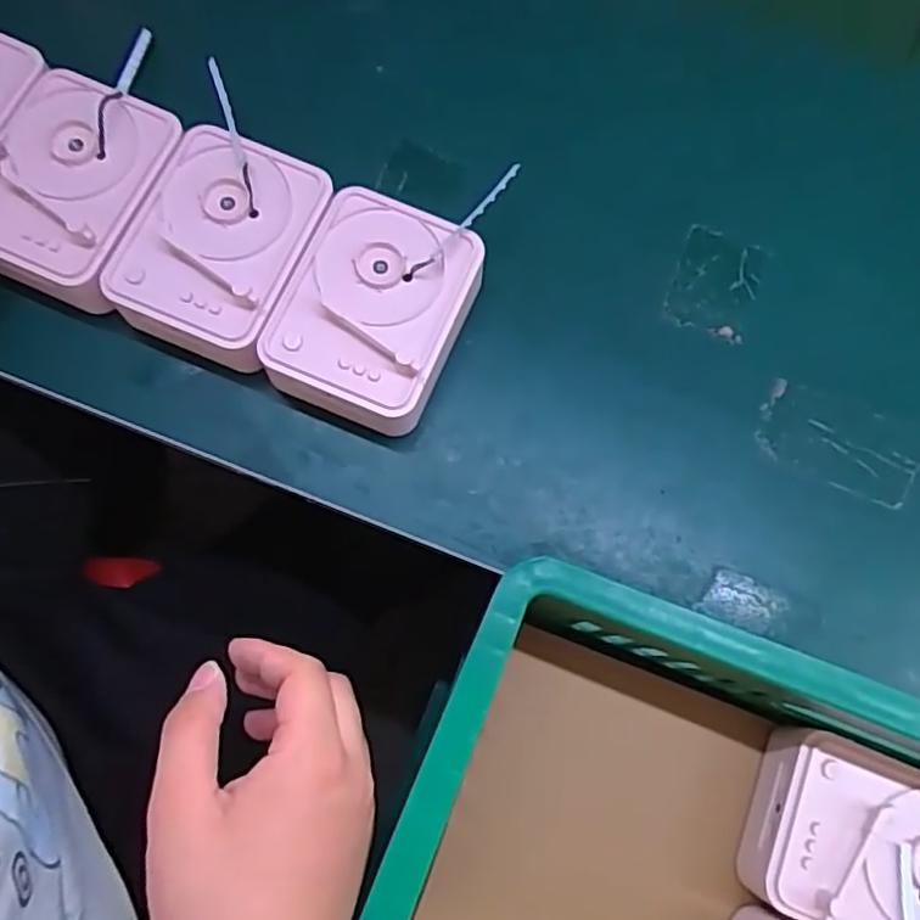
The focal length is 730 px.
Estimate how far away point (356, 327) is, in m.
0.417
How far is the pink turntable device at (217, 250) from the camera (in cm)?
44.2
